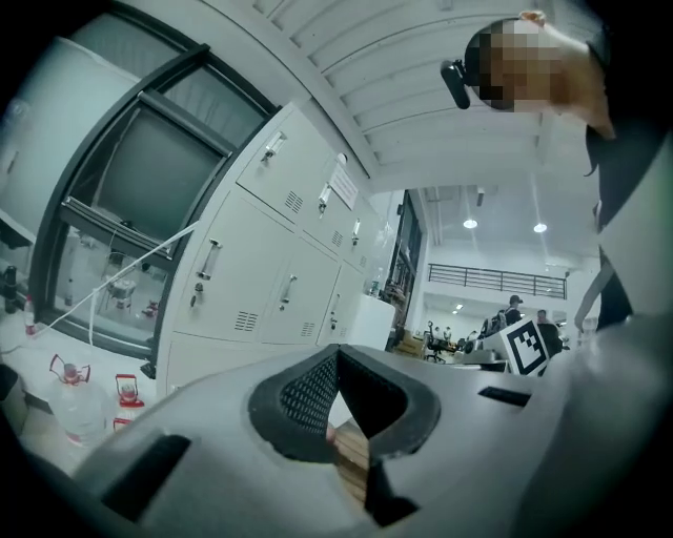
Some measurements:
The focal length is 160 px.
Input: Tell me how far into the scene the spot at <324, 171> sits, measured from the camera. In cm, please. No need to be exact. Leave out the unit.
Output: 66
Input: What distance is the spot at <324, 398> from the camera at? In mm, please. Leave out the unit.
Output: 82
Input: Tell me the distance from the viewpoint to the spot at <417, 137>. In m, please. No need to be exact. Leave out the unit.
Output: 1.26
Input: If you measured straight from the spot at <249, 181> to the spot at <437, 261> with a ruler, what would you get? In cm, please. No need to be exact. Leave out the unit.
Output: 639
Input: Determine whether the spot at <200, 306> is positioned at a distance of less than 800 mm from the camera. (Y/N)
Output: Y
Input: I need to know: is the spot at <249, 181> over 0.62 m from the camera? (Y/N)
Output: N
